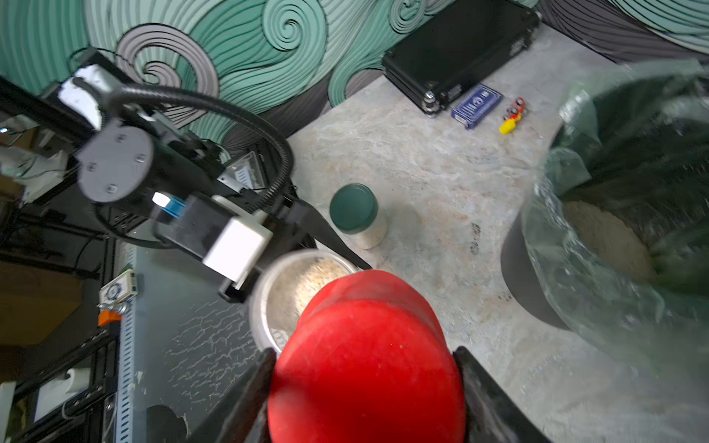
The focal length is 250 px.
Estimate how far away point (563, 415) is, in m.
0.336
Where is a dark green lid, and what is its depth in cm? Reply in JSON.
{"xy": [353, 203], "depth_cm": 41.7}
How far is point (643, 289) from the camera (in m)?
0.167
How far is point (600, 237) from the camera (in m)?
0.360
